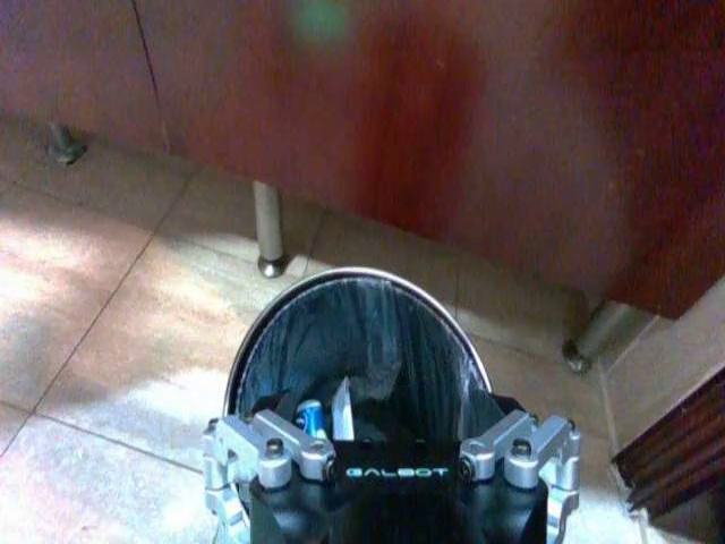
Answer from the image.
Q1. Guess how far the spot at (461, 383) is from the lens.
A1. 35.1cm

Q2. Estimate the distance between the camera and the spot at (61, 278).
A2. 64.3cm

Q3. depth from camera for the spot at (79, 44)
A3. 47.7cm

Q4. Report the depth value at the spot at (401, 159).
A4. 47.7cm

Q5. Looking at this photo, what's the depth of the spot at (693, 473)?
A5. 46.2cm

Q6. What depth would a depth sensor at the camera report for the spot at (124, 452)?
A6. 51.6cm

